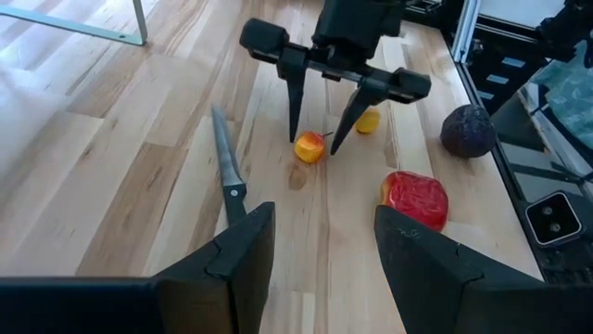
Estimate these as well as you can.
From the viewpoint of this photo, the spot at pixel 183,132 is 30.4 cm away.
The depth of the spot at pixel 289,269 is 24.4 cm.
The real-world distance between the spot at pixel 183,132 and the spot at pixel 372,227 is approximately 20.9 cm.
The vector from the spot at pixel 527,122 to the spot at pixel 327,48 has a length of 224.4 cm.
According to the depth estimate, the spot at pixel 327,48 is 28.1 cm from the camera.
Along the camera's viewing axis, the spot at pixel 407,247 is 8.0 cm out.
